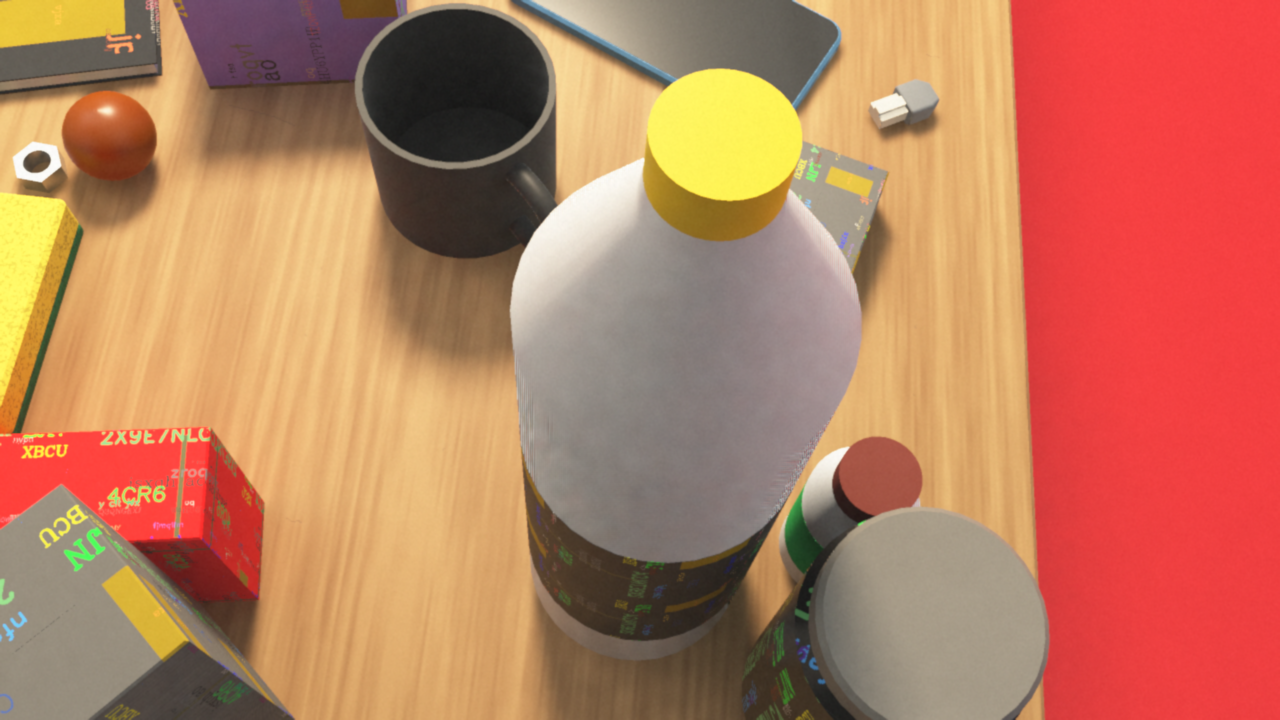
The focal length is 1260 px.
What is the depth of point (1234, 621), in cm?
116.7
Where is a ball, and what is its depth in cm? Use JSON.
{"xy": [109, 135], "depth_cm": 55.3}
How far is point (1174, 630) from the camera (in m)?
1.160
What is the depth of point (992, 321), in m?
0.582
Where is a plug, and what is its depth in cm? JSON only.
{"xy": [905, 104], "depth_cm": 61.5}
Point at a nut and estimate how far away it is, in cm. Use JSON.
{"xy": [36, 158], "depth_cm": 58.2}
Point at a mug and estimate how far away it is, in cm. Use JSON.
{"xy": [461, 113], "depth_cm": 60.6}
